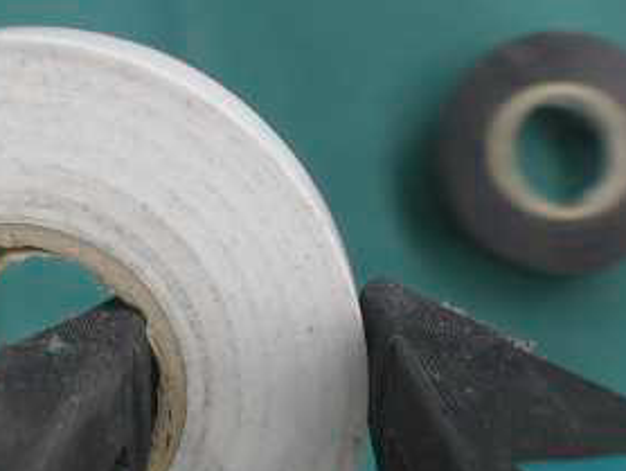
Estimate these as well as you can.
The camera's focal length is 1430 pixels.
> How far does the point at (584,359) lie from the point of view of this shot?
412mm
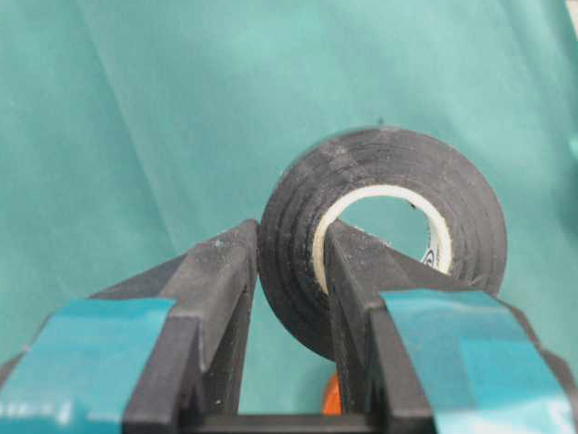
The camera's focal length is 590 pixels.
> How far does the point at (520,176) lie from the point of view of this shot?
316mm
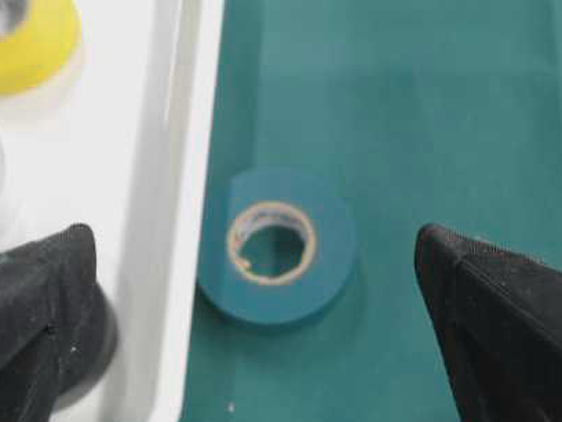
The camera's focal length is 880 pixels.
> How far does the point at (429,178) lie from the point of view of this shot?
396mm
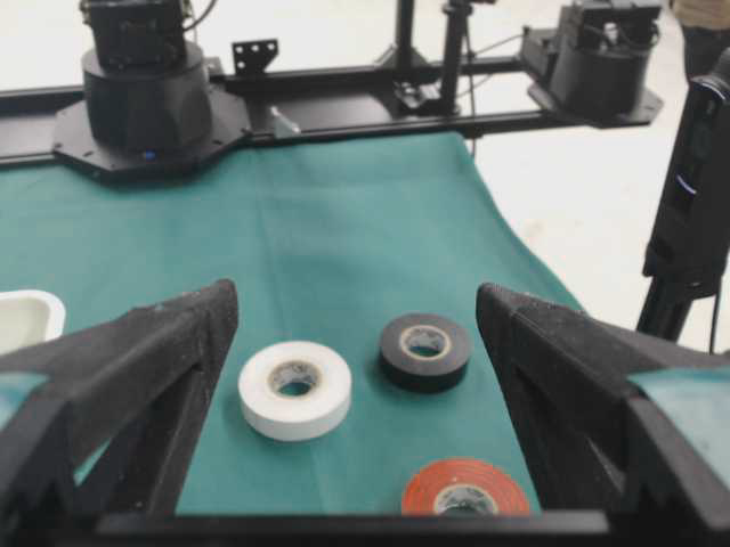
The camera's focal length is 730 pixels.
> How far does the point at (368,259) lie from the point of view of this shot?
643mm
